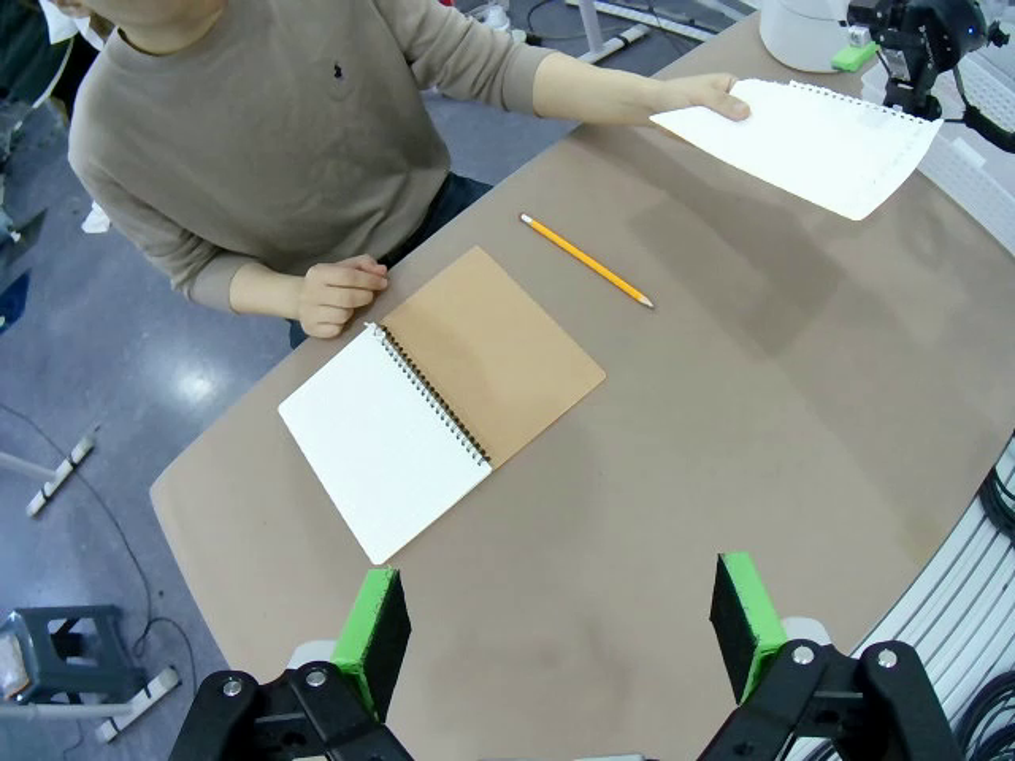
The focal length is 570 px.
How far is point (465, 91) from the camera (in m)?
0.64
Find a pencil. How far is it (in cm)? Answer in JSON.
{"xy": [541, 229], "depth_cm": 59.2}
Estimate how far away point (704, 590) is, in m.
0.44
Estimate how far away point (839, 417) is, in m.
0.46
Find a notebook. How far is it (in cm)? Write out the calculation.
Pixel: (446, 387)
Edges: (324, 486), (538, 307)
Size in the image = √((538 − 324)² + (486 − 307)²) = 279 px
True size ≈ 27.8 cm
Depth = focal length × true size / size in the image = 570 × 27.8 / 279 = 56.8 cm
